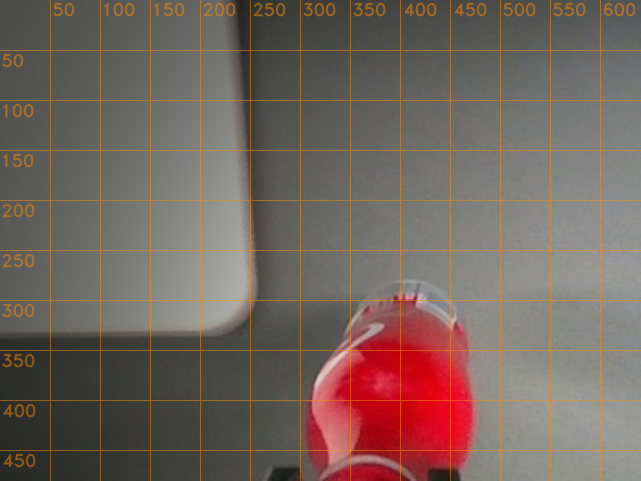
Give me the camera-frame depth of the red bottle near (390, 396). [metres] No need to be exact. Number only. 0.19
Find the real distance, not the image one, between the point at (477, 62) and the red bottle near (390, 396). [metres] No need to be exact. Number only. 0.28
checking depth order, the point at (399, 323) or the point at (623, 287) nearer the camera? point at (399, 323)
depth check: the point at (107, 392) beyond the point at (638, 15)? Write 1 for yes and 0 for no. 1
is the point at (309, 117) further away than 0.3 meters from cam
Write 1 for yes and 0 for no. 1
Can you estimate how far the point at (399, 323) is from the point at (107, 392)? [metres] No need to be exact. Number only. 0.31
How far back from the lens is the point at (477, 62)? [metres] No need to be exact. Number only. 0.41
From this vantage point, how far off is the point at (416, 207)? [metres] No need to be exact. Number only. 0.43
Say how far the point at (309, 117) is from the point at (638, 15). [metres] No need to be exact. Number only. 0.20
